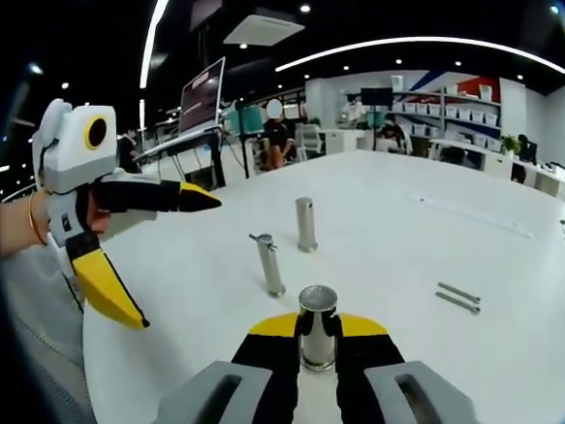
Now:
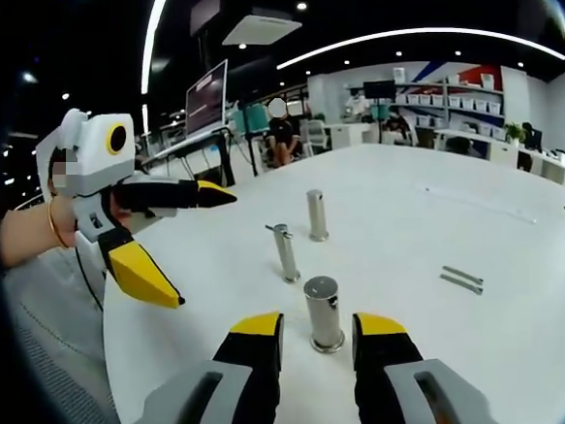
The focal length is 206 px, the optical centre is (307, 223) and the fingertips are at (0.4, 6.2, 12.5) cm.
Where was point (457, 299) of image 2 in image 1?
[453, 317]
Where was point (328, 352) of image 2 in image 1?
[319, 370]
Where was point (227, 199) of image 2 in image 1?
[210, 203]
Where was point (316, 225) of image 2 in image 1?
[305, 235]
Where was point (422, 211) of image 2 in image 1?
[416, 222]
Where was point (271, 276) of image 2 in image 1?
[255, 288]
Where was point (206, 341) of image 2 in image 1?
[187, 359]
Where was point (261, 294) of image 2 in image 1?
[243, 309]
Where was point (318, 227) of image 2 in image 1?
[307, 237]
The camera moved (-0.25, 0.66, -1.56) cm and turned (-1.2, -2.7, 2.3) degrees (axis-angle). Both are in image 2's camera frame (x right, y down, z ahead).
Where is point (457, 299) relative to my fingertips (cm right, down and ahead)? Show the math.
Match in image 1: (453, 317)
Lens distortion: too large to triangulate
Estimated depth ~ 14.6 cm
Right of the camera ~ 14.2 cm
Down from the camera ~ 7.1 cm
Offset = (right, down, depth) - fingertips = (14.2, 7.1, 14.6) - (0.4, 6.2, 12.5) = (13.8, 0.9, 2.1) cm
Between the fingers? no
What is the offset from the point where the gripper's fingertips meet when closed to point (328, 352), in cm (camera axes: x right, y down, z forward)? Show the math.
Match in image 1: (319, 370)
Lens distortion: too large to triangulate
Estimated depth ~ 13.1 cm
Right of the camera ~ 1.5 cm
Down from the camera ~ 9.6 cm
Offset = (right, down, depth) - fingertips = (1.5, 9.6, 13.1) - (0.4, 6.2, 12.5) = (1.1, 3.4, 0.6) cm
Between the fingers? no
